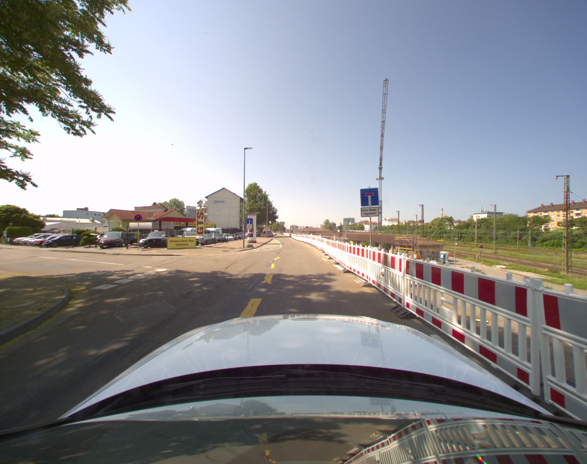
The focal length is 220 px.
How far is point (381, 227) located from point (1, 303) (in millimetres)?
81085

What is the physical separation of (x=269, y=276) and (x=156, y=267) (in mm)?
6137

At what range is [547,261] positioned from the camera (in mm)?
55479

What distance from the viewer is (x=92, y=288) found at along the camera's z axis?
20.5 ft

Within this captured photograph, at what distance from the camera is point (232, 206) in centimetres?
6941

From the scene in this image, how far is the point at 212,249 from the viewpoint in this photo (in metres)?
20.2

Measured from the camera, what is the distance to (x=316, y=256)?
13.9m

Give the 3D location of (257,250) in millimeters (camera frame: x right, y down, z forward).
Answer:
(-3632, 1772, 20010)

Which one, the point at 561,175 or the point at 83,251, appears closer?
the point at 83,251

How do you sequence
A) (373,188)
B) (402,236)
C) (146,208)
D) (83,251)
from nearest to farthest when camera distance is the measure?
(373,188) → (83,251) → (402,236) → (146,208)

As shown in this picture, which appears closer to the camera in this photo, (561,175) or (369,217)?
(369,217)

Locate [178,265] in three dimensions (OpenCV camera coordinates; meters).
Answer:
(-5.85, 1.67, 10.80)

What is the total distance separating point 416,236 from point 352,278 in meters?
50.9

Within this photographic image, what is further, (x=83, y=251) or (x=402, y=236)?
(x=402, y=236)

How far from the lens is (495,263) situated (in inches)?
1689

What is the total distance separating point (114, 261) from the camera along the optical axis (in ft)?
40.5

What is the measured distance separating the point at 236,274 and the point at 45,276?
724 centimetres

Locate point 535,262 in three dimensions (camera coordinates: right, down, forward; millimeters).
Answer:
(57550, 7621, 53016)

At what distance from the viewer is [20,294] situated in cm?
516

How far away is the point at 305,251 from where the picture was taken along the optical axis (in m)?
18.1

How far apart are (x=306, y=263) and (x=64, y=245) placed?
3605 centimetres

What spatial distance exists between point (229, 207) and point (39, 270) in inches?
2411

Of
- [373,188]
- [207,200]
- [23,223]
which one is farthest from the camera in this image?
[207,200]
